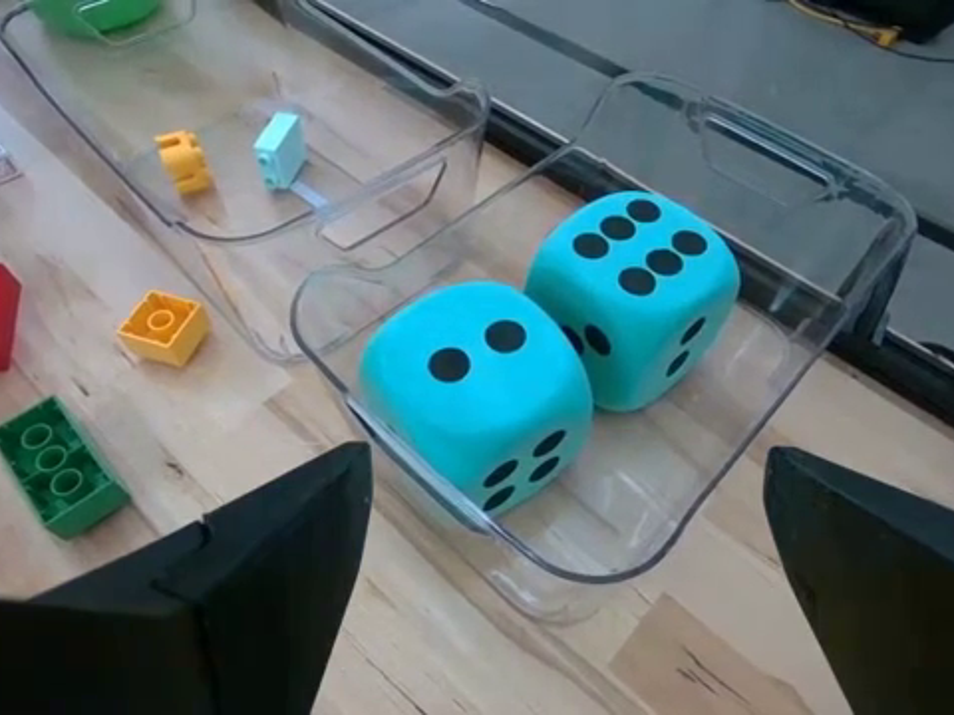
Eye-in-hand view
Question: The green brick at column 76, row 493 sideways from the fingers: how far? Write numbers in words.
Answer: twenty-one centimetres to the left

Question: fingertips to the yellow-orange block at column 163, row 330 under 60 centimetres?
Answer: yes

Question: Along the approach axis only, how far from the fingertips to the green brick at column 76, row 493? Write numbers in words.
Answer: fifteen centimetres

